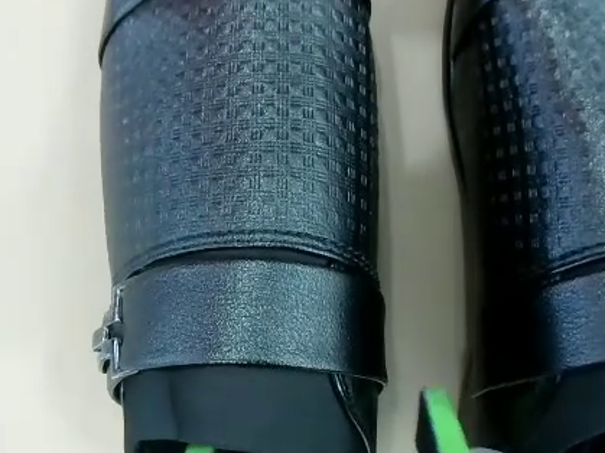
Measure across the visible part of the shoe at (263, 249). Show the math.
Physical size ≈ 6.7 cm
Edges: (109, 249), (376, 249)
Size in the image = 376 - 109 = 267 px
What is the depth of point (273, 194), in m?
0.113
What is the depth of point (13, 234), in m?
0.193
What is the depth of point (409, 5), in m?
0.160
